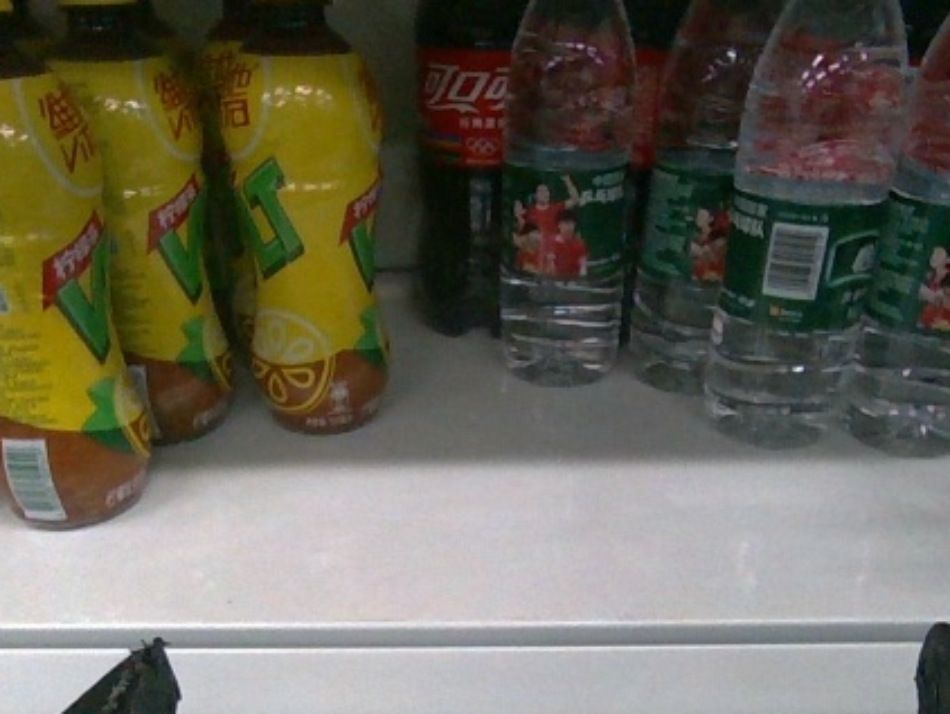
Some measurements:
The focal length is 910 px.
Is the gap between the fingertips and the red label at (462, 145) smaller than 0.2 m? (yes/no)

no

